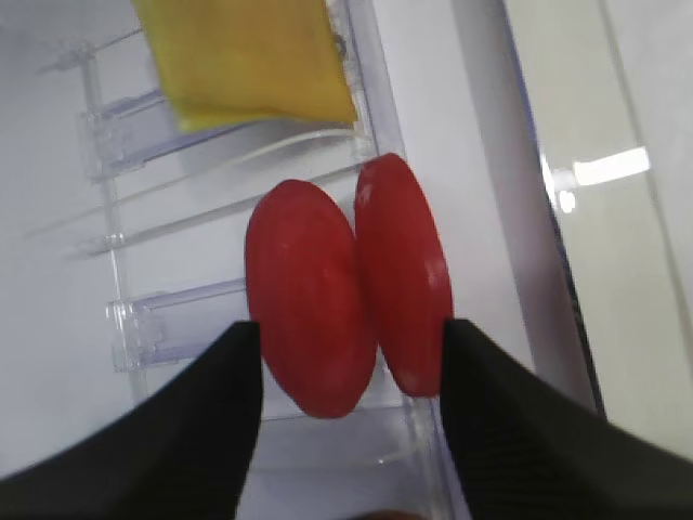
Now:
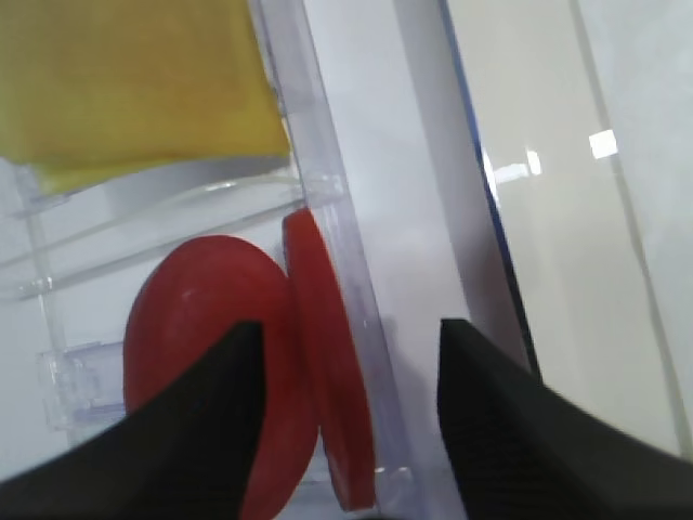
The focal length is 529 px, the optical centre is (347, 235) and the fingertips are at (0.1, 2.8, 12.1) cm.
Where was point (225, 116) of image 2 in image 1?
[309, 82]
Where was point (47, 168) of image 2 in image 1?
[183, 107]
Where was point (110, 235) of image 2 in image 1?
[184, 196]
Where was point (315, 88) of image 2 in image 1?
[379, 68]
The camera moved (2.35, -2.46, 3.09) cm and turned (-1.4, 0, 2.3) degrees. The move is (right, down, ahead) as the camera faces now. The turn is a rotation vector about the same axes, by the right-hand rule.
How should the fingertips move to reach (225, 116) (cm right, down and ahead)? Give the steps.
Match in image 1: (309, 82)
Lens distortion: small
With the camera's turn undone = (309, 82) rotated by (1.4, 0, -2.3) degrees = (302, 70)
Parallax in x = 302 − 225 = 77 px
Pixels from centre = 302 − 347 = -45 px
Depth = (focal length × move right − pixels from centre × move ahead) / parallax = (529 × 2.35 − (-45) × 3.09) / 77 = (1243.15 − (-139.05)) / 77 = 1382.2 / 77 = 18.0 cm
Right of the camera = (x − centre x) × depth / focal length = (225 − 347) × 18.0 / 529 = -4.2 cm
Down from the camera = (y − centre y) × depth / focal length = (116 − 235) × 18.0 / 529 = -4.0 cm
Offset = (right, down, depth) − fingertips = (-4.2, -4.0, 18.0) − (0.1, 2.8, 12.1) = (-4.3, -6.8, 5.9) cm
Between the fingers? no
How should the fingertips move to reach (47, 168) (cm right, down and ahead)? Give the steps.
Match in image 1: (183, 107)
Lens distortion: small
With the camera's turn undone = (183, 107) rotated by (1.4, 0, -2.3) degrees = (177, 100)
Parallax in x = 177 − 47 = 130 px
Pixels from centre = 177 − 347 = -170 px
Depth = (focal length × move right − pixels from centre × move ahead) / parallax = (529 × 2.35 − (-170) × 3.09) / 130 = (1243.15 − (-525.3)) / 130 = 1768.45 / 130 = 13.6 cm
Right of the camera = (x − centre x) × depth / focal length = (47 − 347) × 13.6 / 529 = -7.7 cm
Down from the camera = (y − centre y) × depth / focal length = (168 − 235) × 13.6 / 529 = -1.7 cm
Offset = (right, down, depth) − fingertips = (-7.7, -1.7, 13.6) − (0.1, 2.8, 12.1) = (-7.8, -4.5, 1.5) cm
Between the fingers? no
